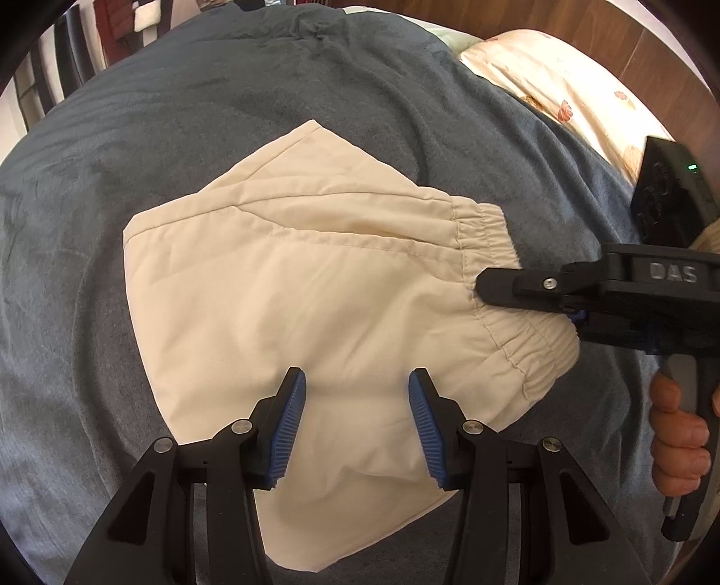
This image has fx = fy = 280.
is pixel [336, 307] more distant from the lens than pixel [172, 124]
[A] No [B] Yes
[A] No
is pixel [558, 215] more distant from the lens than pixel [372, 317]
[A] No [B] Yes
[B] Yes
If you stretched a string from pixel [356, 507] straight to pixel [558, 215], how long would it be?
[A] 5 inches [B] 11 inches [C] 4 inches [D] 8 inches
[B] 11 inches
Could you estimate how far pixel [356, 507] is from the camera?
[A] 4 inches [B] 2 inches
[A] 4 inches
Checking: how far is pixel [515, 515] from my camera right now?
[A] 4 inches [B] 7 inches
[A] 4 inches
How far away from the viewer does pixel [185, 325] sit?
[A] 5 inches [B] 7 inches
[A] 5 inches
